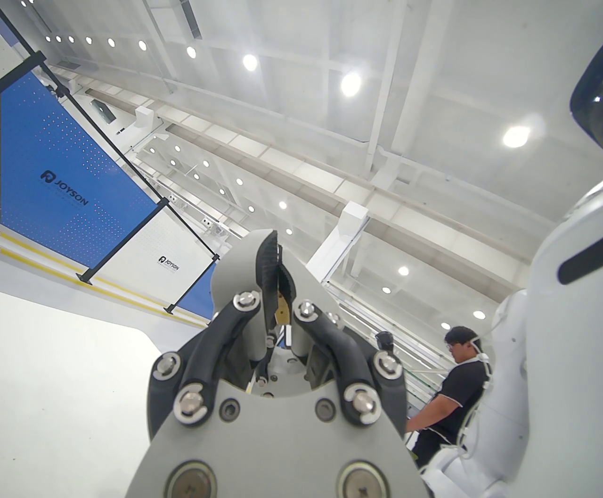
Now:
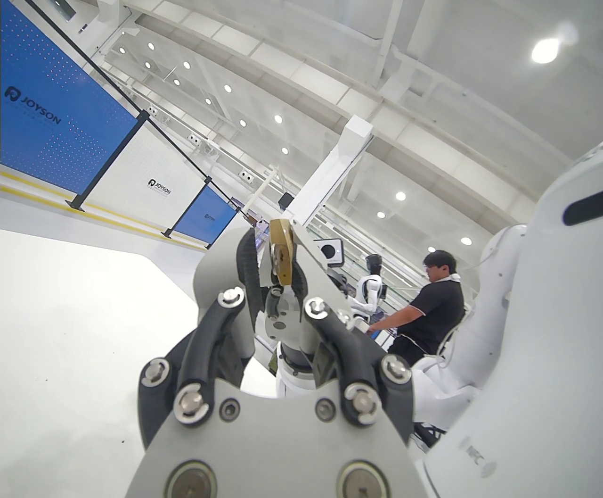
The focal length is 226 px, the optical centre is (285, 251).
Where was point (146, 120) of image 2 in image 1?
[165, 205]
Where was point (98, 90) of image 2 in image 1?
[126, 179]
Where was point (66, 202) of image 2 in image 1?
[76, 275]
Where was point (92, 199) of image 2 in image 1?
[102, 273]
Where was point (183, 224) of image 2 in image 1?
[187, 300]
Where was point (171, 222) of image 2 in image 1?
[175, 298]
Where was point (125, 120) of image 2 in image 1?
[147, 204]
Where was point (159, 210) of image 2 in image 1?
[165, 286]
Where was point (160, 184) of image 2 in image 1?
[170, 260]
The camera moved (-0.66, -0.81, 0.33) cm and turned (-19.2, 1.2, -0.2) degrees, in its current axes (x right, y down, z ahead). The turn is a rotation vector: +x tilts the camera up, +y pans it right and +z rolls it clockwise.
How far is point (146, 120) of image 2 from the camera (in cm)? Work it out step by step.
Match in image 1: (165, 205)
Lens distortion: too large to triangulate
Depth by eye: about 216.7 cm
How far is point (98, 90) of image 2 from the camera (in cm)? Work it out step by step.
Match in image 1: (126, 179)
Lens distortion: too large to triangulate
Depth by eye: about 167.0 cm
